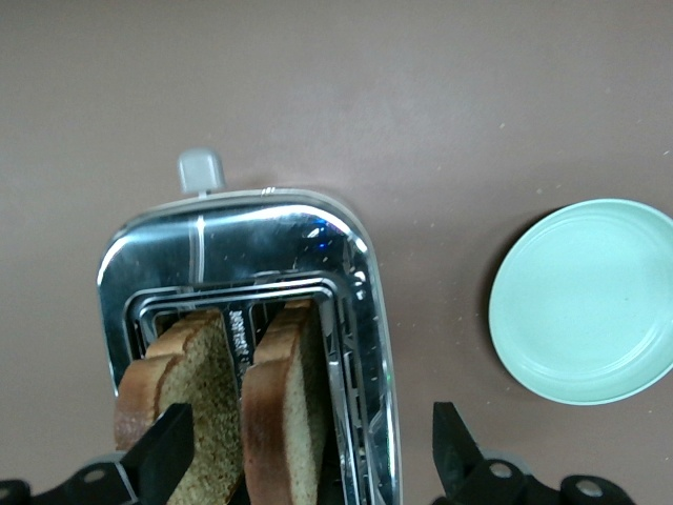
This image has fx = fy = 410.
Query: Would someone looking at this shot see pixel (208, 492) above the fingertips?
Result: no
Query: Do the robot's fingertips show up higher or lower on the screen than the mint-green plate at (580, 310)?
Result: lower
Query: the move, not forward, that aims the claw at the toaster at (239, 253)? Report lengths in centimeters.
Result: left: 4.0 and up: 6.1
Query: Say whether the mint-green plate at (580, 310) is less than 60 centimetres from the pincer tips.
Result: yes
